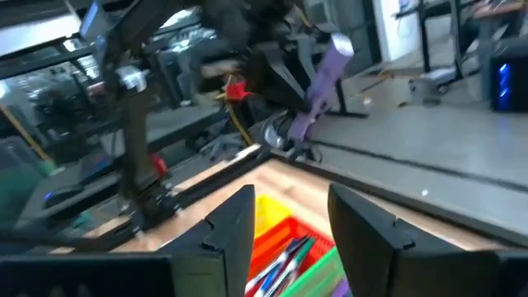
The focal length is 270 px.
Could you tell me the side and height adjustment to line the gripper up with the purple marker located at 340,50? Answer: 5.0 cm to the right / 5.4 cm up
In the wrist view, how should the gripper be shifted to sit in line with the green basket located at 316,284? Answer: 5.1 cm to the right / 22.9 cm down
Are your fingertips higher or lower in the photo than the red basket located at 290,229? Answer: higher
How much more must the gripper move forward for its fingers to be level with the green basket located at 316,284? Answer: 16.3 cm
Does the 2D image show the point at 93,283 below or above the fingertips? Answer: below
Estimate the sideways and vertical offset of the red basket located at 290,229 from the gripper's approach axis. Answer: 2.7 cm to the right / 23.2 cm down
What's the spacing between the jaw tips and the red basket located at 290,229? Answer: 36.4 cm
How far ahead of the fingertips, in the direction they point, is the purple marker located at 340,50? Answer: 14.5 cm
